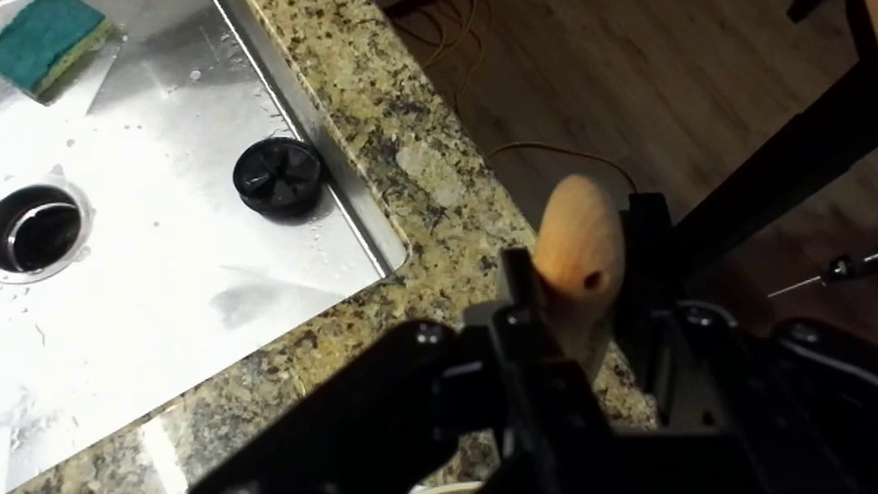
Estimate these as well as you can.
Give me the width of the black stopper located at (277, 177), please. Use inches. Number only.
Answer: 3.5
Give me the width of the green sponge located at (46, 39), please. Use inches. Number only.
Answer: 3.0
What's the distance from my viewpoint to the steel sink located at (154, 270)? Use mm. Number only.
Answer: 603
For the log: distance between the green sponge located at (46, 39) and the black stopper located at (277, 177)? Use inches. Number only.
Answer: 11.3
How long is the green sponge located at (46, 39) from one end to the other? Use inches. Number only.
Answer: 4.5
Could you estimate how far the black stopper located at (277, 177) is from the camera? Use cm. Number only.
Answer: 61.5
